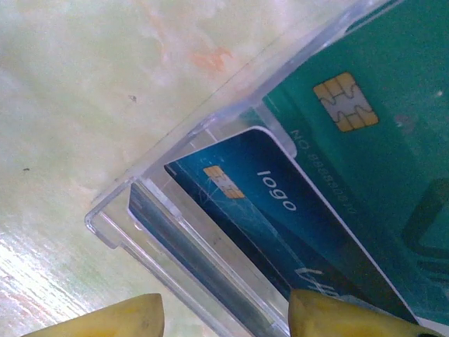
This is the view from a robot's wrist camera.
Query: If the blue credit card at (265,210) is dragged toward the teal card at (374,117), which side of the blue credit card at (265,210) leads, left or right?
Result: right
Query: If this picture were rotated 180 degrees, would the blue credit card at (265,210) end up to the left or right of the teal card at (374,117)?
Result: right
